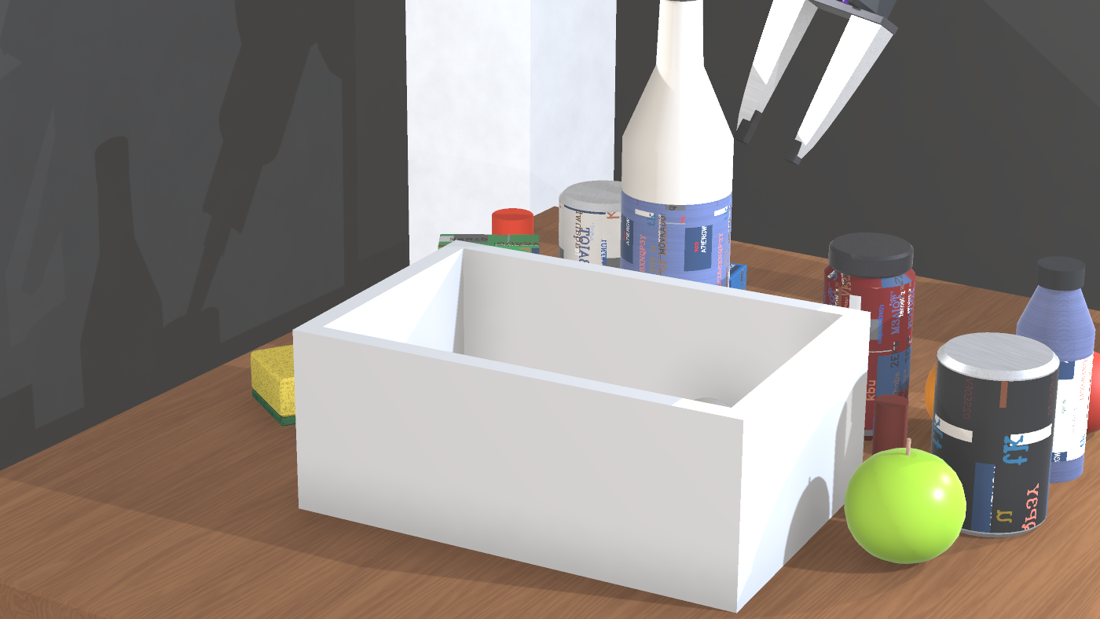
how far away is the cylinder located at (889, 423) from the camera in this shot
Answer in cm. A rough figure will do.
The camera is 153 cm from the cylinder located at (889, 423).

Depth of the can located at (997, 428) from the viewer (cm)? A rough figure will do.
That's 143 cm.

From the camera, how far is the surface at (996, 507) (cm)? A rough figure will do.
The surface at (996, 507) sits about 145 cm away.

